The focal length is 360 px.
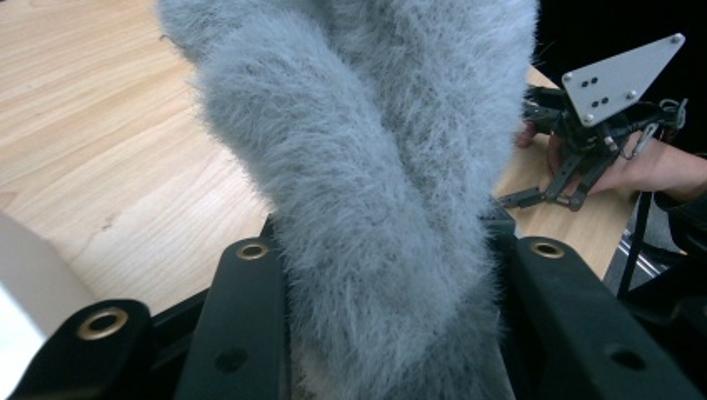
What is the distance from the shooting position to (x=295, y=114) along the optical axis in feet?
0.248

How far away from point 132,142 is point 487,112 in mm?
320

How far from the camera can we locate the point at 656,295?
54.2 cm

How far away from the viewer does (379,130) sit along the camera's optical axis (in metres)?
0.077

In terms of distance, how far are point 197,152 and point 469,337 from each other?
0.304 metres

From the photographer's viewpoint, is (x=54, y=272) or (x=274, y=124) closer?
(x=274, y=124)

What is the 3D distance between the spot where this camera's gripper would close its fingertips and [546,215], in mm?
345

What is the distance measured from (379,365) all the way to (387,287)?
0.051ft

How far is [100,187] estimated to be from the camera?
0.941 feet

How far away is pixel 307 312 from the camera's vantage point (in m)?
0.075

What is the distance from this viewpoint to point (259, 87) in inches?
2.99

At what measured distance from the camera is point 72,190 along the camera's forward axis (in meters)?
0.280

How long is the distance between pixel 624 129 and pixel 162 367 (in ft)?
1.207

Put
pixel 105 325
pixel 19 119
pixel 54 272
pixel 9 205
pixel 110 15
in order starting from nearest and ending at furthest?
pixel 105 325
pixel 54 272
pixel 9 205
pixel 19 119
pixel 110 15

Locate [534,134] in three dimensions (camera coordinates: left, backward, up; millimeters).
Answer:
(-195, -388, 71)

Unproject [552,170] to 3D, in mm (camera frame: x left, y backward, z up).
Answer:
(-219, -396, 33)

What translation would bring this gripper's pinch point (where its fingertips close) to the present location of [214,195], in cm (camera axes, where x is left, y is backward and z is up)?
(12.9, -19.6, 0.6)

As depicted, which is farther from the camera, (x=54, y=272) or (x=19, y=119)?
(x=19, y=119)

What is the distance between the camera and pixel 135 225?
0.922 ft

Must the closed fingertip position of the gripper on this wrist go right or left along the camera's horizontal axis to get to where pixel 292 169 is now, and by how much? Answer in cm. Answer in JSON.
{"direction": "left", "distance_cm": 2.3}

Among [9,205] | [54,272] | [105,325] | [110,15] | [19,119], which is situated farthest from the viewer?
[110,15]

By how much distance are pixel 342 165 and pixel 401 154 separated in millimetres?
13

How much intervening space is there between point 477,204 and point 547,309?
2.5 centimetres

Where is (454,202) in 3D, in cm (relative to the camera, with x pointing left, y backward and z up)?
(-2.1, -7.6, 0.0)

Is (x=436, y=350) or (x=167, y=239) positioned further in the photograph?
(x=167, y=239)

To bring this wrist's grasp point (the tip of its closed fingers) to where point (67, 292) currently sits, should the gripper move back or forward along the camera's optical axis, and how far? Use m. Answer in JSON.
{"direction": "forward", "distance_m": 0.100}

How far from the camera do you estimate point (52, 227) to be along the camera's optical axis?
0.265m
